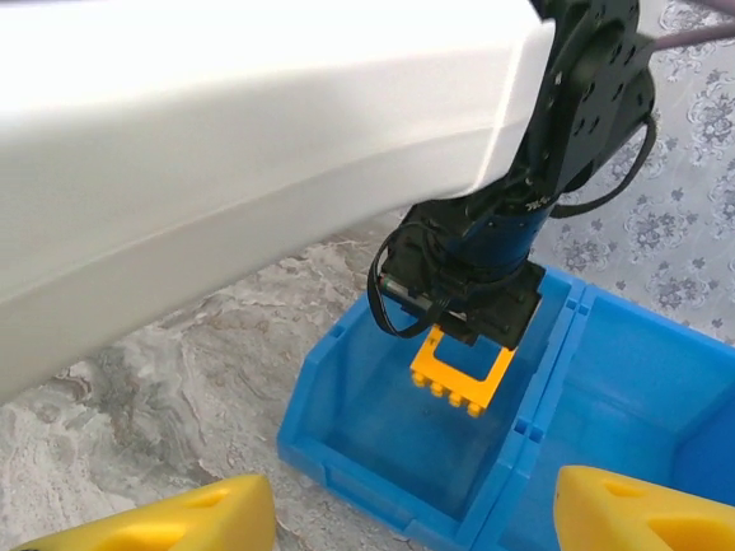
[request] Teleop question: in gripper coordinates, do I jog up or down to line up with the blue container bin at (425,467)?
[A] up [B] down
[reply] B
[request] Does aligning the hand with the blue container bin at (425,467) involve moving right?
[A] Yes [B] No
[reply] A
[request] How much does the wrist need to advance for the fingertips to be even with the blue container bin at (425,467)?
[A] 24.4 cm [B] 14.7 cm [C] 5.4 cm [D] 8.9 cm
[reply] A
